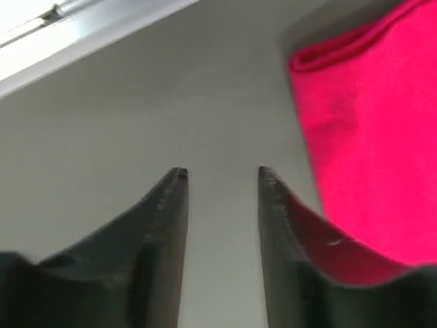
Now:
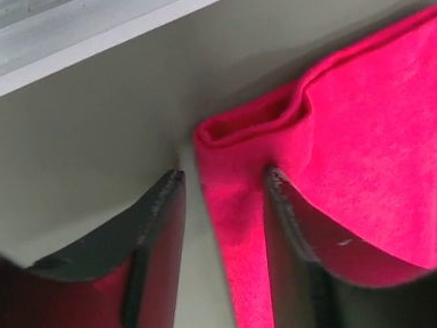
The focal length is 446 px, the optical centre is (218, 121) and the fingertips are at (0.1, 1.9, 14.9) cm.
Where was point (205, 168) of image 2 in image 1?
[297, 92]
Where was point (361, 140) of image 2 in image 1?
out of view
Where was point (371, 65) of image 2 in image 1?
out of view
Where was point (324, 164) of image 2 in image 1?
[415, 97]
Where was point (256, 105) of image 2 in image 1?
[345, 38]
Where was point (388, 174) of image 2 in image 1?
out of view
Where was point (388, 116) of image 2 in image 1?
out of view
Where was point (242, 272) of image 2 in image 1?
[333, 189]
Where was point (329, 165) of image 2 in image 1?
[420, 99]
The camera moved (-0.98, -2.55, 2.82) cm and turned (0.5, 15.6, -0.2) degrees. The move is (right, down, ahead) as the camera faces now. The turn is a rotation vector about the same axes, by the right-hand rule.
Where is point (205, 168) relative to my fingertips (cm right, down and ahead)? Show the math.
In image 1: (297, 92)
Lens distortion: small
Without the rotation = (297, 92) rotated by (-0.5, -15.6, 0.2) degrees = (175, 96)
Disparity in y = 96 − 168 = -72 px
Pixels from centre = 96 − 121 = -25 px
Depth = (focal length × move down − pixels from centre × move ahead) ÷ disparity = (446 × (-2.55) − (-25) × 2.82) ÷ (-72) = (-1137.3 − (-70.5)) ÷ (-72) = -1066.8 ÷ (-72) = 14.8 cm
Right of the camera = (x − centre x) × depth ÷ focal length = (205 − 218) × 14.8 ÷ 446 = -0.4 cm
Down from the camera = (y − centre y) × depth ÷ focal length = (168 − 121) × 14.8 ÷ 446 = 1.6 cm
From the fingertips = (right, down, depth) − fingertips = (-0.4, 1.6, 14.8) − (0.1, 1.9, 14.9) = (-0.5, -0.3, -0.1) cm
Between the fingers? yes
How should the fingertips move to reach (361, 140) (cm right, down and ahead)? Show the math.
In image 1: out of view, so can't triangulate
Depth by eye ≈ 17.9 cm
Right of the camera = (x − centre x) × depth ÷ focal length = (361 − 218) × 17.9 ÷ 446 = 5.7 cm
Down from the camera = (y − centre y) × depth ÷ focal length = (140 − 121) × 17.9 ÷ 446 = 0.8 cm
From the fingertips = (right, down, depth) − fingertips = (5.7, 0.8, 17.9) − (0.1, 1.9, 14.9) = (5.6, -1.1, 3.0) cm
Between the fingers? no
